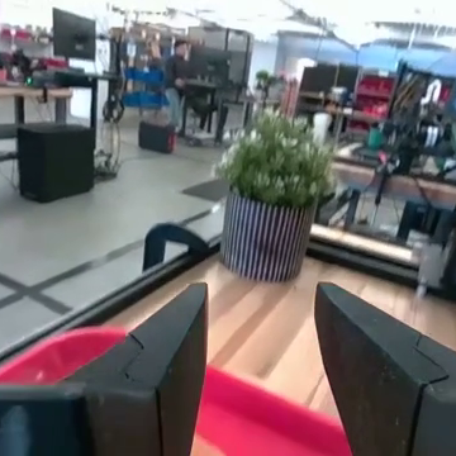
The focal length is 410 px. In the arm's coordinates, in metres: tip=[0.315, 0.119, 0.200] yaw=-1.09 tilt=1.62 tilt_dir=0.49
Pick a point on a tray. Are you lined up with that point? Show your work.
Tray: pixel (252, 424)
Spot straight below the gripper: below the image
Gap right in the image ≈ 0.036 m
Gap up in the image ≈ 0.183 m
Image right, in the arm's axes = (cos(yaw), sin(yaw)) = (cos(-1.09), sin(-1.09)) = (0.462, -0.887)
Image up, in the arm's axes = (-sin(yaw), cos(yaw)) = (0.887, 0.462)
Move = gap right × image right + gap up × image up = 0.036 × (0.462, -0.887) + 0.183 × (0.887, 0.462) = (0.179, 0.053) m
Target = tip + move = (0.315, 0.119) + (0.179, 0.053) = (0.494, 0.172) m
Length of the move = √(0.179² + 0.053²) = 0.187 m
Lined up (within 0.02 m)? 0.187 ≥ 0.02, so no
